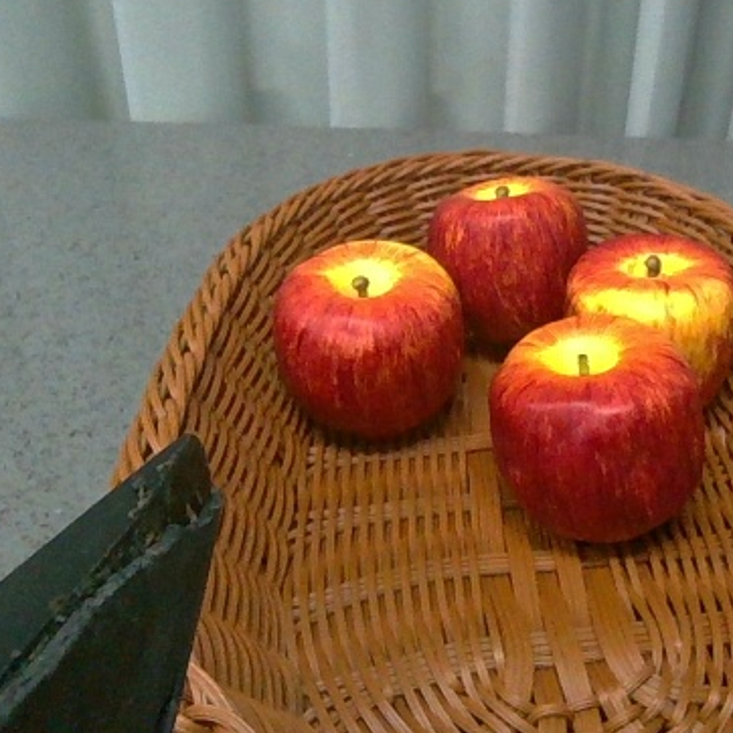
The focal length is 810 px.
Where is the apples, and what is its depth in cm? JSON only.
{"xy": [592, 422], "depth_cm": 24.1}
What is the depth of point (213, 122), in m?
0.658
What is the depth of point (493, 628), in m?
0.244
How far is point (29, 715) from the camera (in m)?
0.062
